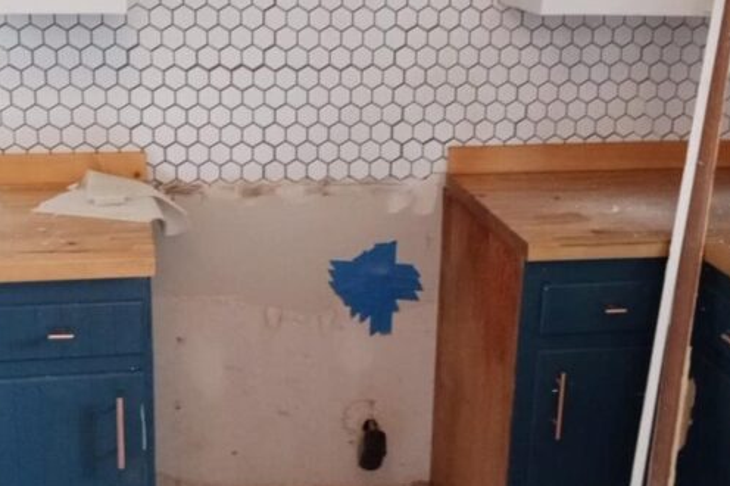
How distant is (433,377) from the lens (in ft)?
9.54

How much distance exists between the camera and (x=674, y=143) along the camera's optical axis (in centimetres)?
285

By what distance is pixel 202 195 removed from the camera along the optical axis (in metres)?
2.67

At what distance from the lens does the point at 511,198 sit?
99.0 inches

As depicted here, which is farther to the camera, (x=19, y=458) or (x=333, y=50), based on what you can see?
(x=333, y=50)

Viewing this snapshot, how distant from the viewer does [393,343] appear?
2865mm

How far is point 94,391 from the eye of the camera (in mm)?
2119

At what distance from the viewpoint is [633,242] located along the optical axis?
224 cm

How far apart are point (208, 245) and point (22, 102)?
1.72 feet

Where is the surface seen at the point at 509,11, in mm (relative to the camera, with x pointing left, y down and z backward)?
(-336, -537, -2690)

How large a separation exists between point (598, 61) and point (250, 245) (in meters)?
0.93

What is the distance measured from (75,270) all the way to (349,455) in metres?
1.14

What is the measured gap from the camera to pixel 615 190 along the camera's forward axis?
103 inches

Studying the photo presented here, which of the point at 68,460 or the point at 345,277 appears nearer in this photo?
the point at 68,460

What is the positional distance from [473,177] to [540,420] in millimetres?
658

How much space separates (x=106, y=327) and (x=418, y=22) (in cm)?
104

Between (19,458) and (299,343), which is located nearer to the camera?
(19,458)

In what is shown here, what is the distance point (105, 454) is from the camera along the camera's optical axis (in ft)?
7.07

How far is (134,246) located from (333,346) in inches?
32.8

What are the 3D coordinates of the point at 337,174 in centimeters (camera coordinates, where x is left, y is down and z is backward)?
(6, -16, -273)

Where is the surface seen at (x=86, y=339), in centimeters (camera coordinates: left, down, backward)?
(50, 17, -209)
